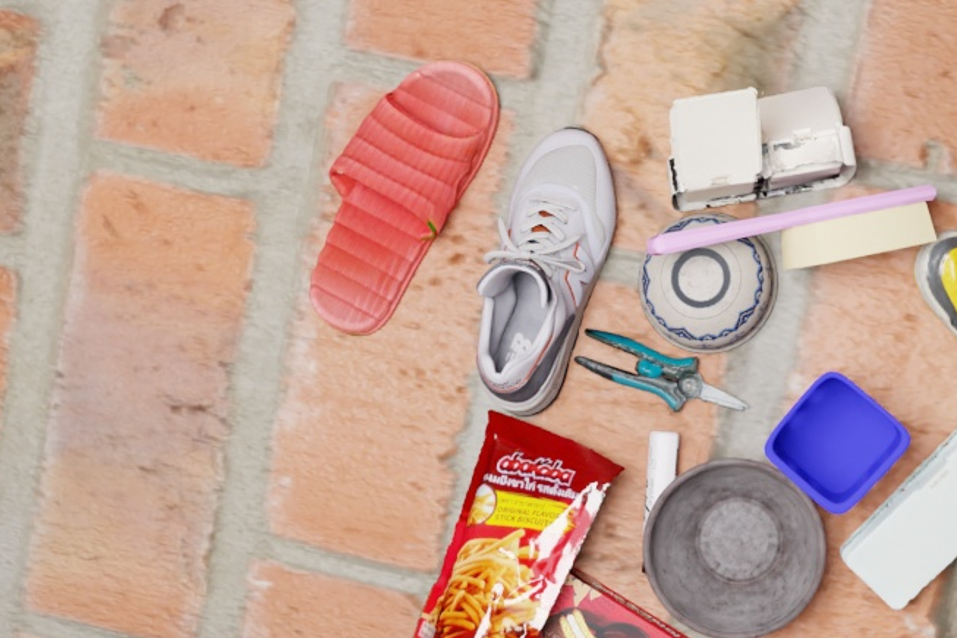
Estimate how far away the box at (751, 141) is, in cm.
100.4
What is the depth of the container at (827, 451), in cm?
105.2
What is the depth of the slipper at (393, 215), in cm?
110.9
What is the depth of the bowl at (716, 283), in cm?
108.1
